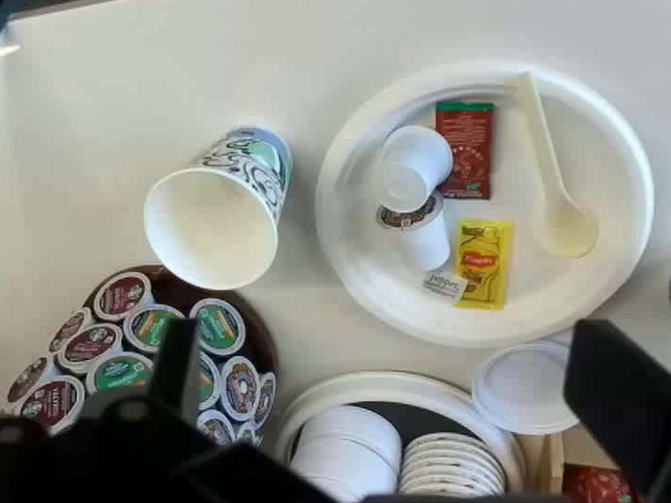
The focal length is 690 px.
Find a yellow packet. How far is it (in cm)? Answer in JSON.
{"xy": [484, 236], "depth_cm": 50.9}
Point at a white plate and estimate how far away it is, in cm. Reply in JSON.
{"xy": [559, 288], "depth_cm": 51.2}
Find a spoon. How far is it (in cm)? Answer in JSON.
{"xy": [562, 222], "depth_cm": 48.5}
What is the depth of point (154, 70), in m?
0.51
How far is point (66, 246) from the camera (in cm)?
62.6
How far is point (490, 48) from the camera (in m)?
0.44
